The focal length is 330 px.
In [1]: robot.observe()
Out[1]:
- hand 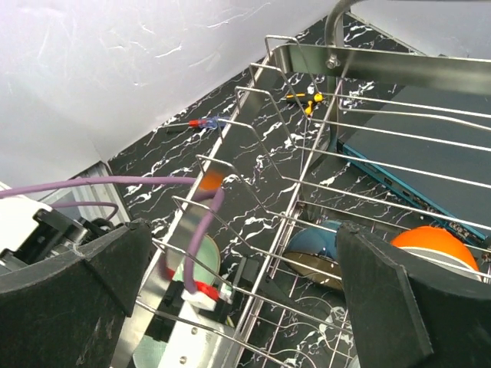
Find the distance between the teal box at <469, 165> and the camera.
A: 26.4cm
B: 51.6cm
B: 51.6cm
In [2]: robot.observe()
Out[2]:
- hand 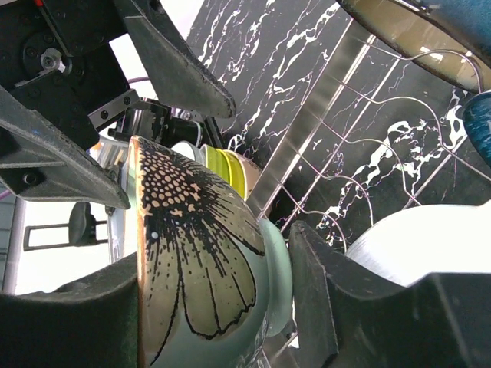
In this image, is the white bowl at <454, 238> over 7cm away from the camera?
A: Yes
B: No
A: Yes
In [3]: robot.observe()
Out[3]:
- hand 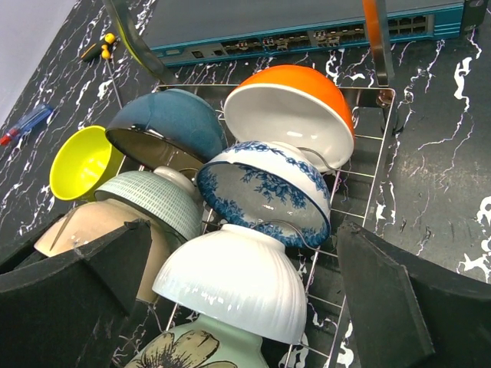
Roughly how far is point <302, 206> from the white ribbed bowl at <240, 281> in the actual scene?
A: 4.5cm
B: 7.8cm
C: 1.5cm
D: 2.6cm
B: 7.8cm
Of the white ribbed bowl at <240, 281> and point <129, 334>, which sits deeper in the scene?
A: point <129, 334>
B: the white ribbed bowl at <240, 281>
A: point <129, 334>
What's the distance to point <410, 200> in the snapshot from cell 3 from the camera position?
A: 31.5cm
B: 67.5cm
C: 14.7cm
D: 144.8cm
A: 31.5cm
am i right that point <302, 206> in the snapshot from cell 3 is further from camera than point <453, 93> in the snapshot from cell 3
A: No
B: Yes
A: No
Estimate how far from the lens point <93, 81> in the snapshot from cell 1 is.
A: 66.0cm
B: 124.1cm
A: 66.0cm
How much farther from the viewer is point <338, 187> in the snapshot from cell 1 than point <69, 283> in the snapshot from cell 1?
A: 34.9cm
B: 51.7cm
B: 51.7cm
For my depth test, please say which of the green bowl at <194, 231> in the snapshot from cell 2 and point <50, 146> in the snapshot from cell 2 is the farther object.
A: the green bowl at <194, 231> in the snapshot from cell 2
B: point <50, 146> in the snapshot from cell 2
B: point <50, 146> in the snapshot from cell 2
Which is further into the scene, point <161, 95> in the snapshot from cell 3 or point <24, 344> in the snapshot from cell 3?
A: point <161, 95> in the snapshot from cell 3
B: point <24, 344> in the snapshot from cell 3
A: point <161, 95> in the snapshot from cell 3
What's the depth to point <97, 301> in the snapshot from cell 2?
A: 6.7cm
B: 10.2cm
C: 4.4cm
A: 6.7cm
